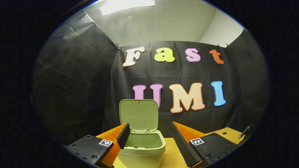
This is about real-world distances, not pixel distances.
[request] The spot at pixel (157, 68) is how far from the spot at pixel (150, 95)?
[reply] About 32.5 cm
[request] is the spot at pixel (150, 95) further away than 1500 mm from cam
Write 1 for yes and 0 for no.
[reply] 0
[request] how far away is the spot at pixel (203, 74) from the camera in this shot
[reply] About 69.5 cm
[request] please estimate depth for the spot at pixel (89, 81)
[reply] About 54.9 cm
